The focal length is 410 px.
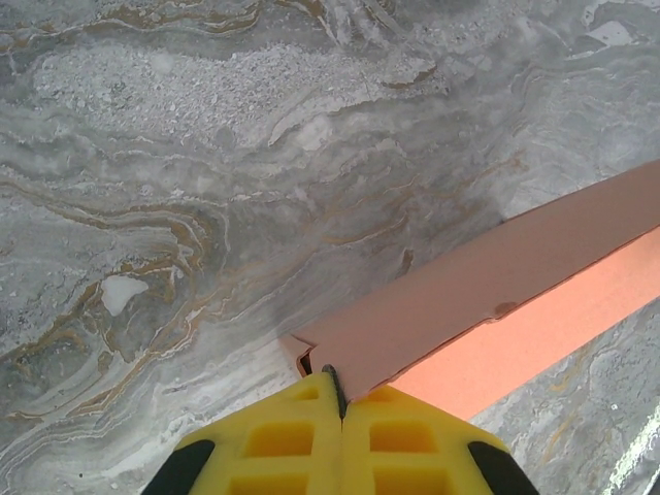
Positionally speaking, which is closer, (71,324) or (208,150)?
(71,324)

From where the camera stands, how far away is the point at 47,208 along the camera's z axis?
0.657ft

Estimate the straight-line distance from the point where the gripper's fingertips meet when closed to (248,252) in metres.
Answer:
0.135

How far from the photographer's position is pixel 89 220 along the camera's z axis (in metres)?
0.203

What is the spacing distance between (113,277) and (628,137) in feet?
1.096

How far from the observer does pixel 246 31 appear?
23.6 cm

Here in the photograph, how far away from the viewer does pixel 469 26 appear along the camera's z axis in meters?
0.266

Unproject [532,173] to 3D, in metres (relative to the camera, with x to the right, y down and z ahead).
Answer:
(0.126, -0.047, 0.256)

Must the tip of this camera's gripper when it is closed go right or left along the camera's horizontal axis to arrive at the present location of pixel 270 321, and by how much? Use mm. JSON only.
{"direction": "left", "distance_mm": 35}

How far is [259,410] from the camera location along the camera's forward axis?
0.237 feet

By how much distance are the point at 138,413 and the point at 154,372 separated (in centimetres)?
2.0

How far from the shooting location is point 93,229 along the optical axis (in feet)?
0.665

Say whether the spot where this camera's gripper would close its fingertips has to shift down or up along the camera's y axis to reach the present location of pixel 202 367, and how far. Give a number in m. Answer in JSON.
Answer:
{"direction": "down", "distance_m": 0.025}

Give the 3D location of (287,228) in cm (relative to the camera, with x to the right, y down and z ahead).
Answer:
(-2.6, -1.1, 22.1)

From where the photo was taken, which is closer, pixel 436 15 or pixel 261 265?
pixel 261 265

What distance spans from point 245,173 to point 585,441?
24.8cm

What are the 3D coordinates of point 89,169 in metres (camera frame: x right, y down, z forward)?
(-0.127, -0.041, 0.207)

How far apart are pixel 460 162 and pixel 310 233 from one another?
0.104m

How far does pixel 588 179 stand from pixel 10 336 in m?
0.339

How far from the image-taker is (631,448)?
0.238 m

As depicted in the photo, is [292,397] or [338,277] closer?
[292,397]

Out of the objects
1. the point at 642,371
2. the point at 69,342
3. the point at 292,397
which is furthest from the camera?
the point at 642,371

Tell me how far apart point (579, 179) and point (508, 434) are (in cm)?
16.6

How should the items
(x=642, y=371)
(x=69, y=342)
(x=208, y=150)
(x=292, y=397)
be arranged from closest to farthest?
(x=292, y=397) → (x=69, y=342) → (x=208, y=150) → (x=642, y=371)

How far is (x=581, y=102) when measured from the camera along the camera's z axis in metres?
0.273

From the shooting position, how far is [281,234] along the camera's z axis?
0.220 metres

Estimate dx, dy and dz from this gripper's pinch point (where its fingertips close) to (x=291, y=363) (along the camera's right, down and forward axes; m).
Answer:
(-0.024, 0.024, 0.113)
